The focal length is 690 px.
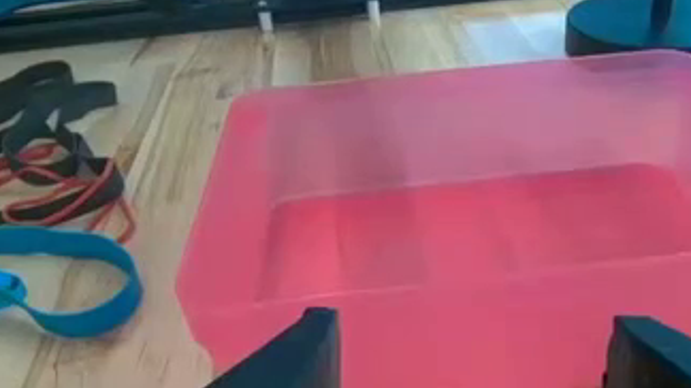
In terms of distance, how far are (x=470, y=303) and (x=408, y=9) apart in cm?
53.9

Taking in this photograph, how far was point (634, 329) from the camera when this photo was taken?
0.092 metres

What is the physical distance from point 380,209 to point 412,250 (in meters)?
0.045

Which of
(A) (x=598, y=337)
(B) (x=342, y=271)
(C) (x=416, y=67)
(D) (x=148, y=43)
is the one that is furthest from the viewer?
(D) (x=148, y=43)

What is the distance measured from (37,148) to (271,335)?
33.1 cm

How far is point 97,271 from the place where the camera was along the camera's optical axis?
37.1 centimetres

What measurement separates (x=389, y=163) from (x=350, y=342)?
0.181 metres

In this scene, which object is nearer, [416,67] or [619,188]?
[619,188]

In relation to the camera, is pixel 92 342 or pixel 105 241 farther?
pixel 105 241

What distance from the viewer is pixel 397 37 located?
0.646 m

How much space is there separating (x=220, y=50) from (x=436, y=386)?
1.578 ft

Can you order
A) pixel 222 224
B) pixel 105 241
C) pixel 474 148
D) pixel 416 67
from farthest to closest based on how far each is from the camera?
pixel 416 67, pixel 474 148, pixel 105 241, pixel 222 224

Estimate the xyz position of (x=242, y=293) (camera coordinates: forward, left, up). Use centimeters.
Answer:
(31.5, 4.5, -4.5)

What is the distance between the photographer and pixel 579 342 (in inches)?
9.52

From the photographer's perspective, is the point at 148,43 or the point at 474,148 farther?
the point at 148,43

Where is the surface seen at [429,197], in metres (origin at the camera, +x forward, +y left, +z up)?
(0.396, -0.049, -0.002)

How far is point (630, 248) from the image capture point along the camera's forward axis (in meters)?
0.332

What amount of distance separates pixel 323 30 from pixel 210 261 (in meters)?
0.442

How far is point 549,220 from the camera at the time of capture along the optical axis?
14.19 inches

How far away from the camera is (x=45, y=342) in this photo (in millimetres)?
328

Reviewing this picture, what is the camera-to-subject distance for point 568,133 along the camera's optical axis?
1.295 ft

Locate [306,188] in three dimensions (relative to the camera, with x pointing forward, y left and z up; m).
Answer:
(0.407, 0.022, 0.003)

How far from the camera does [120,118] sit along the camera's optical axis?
54.4 cm
